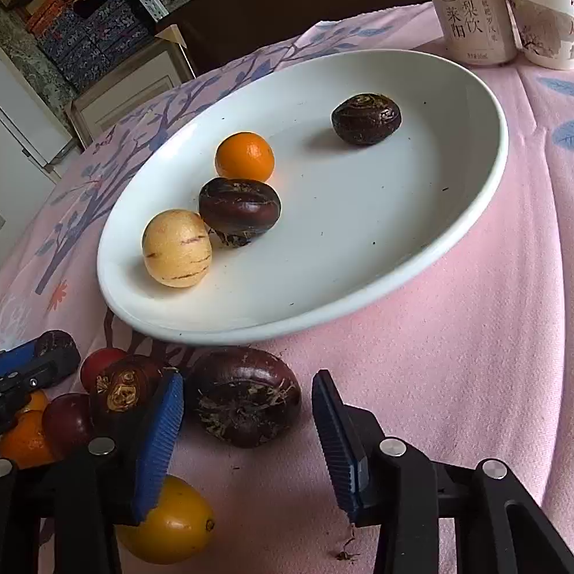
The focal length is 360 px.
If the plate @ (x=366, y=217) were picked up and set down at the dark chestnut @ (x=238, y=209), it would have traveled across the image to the left.
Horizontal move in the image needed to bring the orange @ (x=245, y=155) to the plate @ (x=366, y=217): right.
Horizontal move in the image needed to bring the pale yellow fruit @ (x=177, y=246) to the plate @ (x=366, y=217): right.
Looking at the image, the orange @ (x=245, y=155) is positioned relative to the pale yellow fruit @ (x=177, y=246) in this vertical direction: up.
